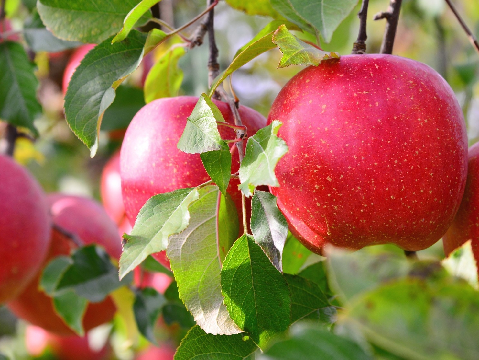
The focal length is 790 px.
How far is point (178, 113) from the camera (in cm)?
37.1
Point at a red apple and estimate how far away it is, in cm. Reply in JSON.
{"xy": [369, 154], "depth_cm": 32.4}
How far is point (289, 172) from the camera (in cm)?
33.3
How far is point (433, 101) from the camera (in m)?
0.335
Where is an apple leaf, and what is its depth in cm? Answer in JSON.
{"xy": [204, 259], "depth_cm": 34.2}
